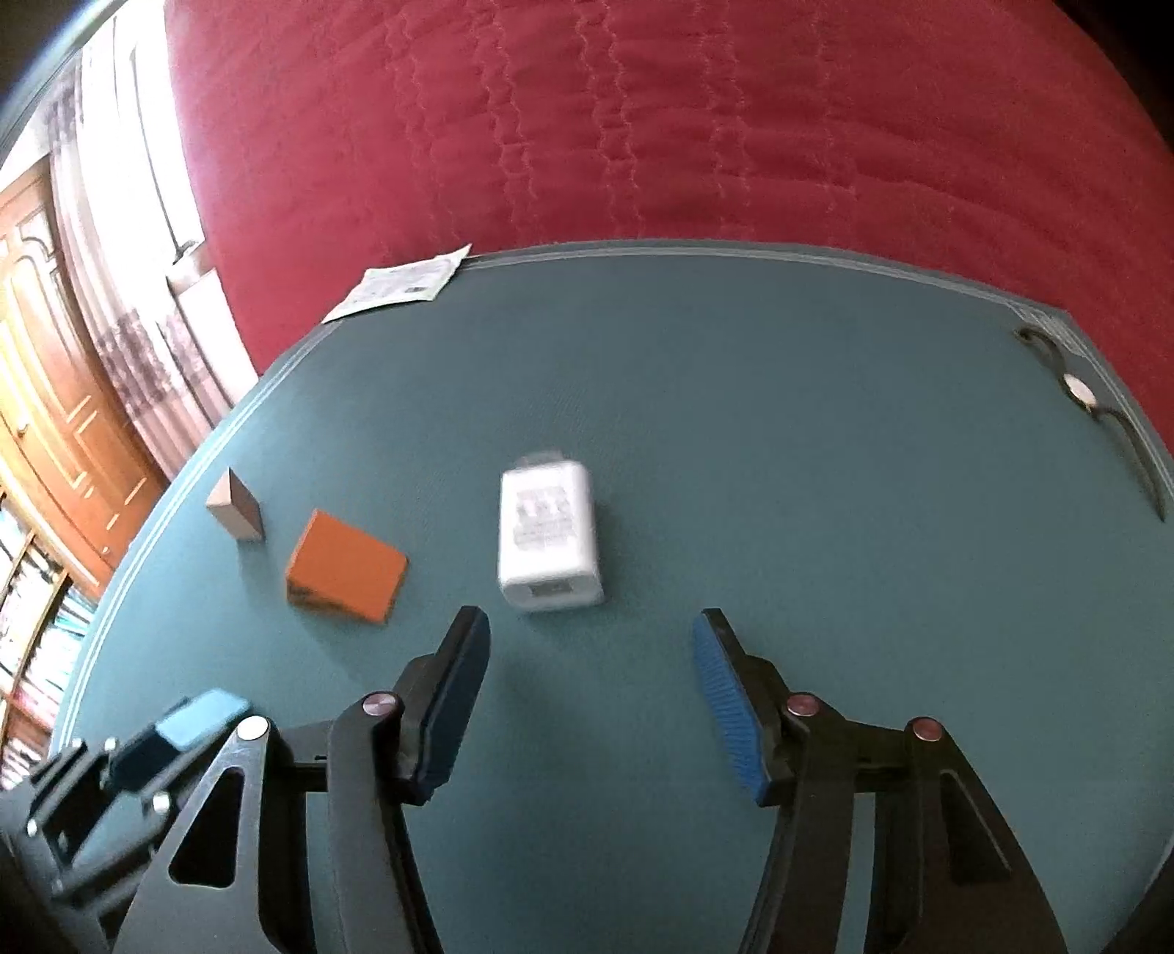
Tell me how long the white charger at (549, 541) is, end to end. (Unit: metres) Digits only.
0.05
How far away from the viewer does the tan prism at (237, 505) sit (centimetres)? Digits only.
17
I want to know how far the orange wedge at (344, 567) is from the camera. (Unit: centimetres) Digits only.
14
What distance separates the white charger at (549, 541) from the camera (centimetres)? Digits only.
13
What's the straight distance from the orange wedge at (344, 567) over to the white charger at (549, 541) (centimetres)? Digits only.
8
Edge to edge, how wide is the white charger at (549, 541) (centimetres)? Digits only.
3
